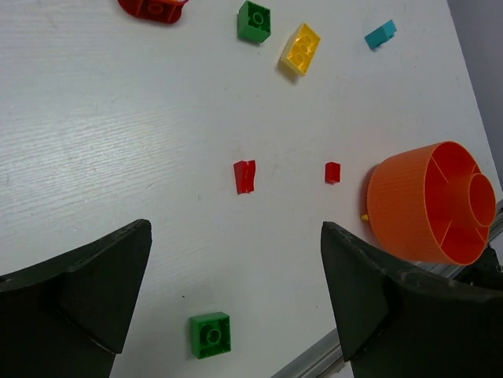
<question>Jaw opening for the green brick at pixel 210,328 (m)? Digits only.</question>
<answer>0.035</answer>
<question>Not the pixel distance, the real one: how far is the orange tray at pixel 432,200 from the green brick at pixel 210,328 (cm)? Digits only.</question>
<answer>29.2</answer>
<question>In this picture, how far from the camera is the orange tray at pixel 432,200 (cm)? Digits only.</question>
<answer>36.4</answer>
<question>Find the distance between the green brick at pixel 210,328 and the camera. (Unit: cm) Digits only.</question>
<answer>27.2</answer>
